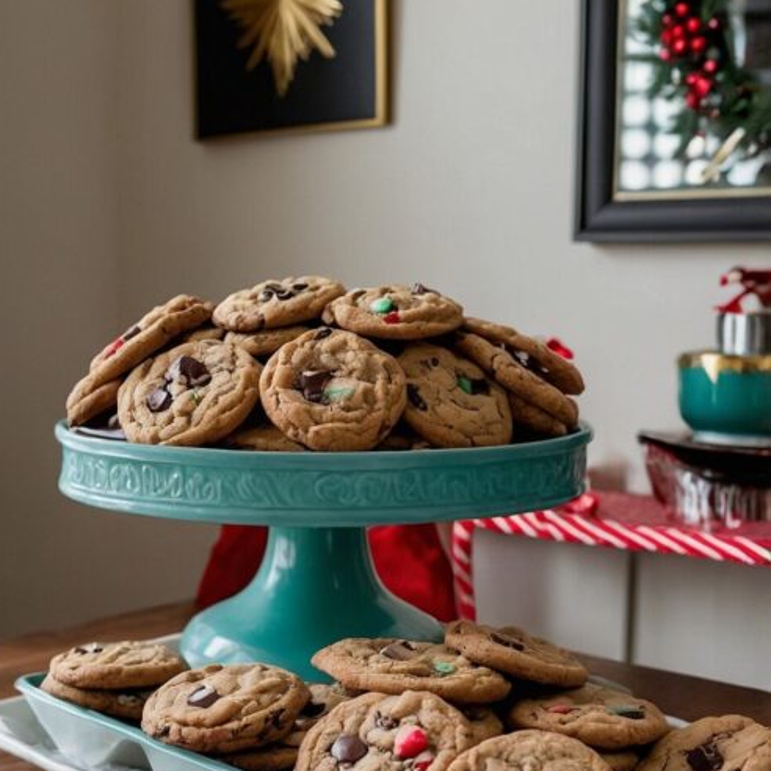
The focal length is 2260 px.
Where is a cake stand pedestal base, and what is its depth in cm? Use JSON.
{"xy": [303, 605], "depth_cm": 133.5}
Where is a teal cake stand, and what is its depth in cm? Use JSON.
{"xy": [315, 524], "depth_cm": 124.1}
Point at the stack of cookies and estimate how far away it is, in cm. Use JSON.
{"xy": [326, 372], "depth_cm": 125.7}
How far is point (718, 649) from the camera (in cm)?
197.1
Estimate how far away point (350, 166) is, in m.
2.409
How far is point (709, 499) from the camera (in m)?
1.952
